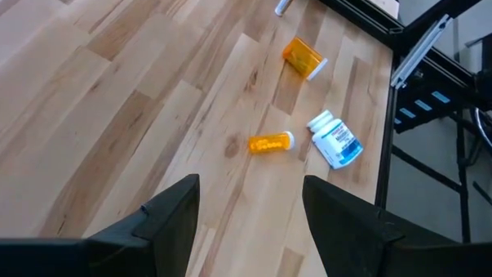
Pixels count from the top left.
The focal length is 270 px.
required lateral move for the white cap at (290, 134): Right
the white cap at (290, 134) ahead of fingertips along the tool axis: 267 millimetres
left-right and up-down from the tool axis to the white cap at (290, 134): Right by 72 millimetres / down by 65 millimetres
